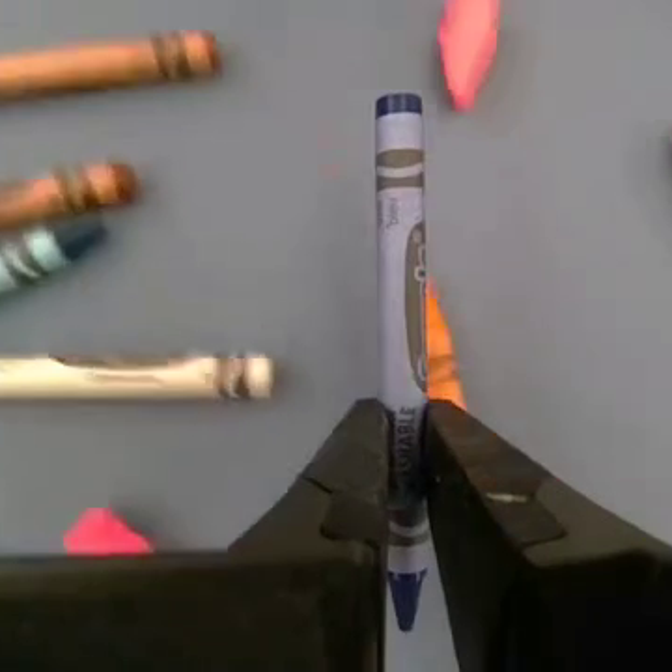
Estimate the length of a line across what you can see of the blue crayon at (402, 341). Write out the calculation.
Actual size ≈ 9.2 cm
Endpoints: (398, 94), (408, 629)
Apparent size = sqrt((408 - 398)^2 + (629 - 94)^2) = 535 px
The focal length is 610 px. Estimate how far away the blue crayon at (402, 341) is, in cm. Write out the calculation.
Depth = focal length * actual size / apparent size = 610 * 9.2 / 535 = 10.5 cm
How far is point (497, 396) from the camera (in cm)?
13.5
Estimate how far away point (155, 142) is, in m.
0.135
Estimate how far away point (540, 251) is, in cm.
13.8
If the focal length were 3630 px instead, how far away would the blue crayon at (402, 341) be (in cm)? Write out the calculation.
Depth = focal length * actual size / apparent size = 3630 * 9.2 / 535 = 62.4 cm
